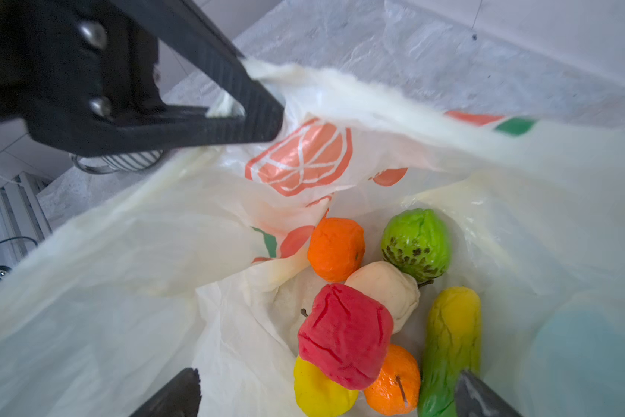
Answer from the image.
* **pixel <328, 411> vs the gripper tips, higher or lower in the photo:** lower
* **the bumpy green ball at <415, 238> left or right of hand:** right
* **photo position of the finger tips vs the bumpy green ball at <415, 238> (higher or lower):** lower
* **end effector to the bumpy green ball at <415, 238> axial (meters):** 0.15
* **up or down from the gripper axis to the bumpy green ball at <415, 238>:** down
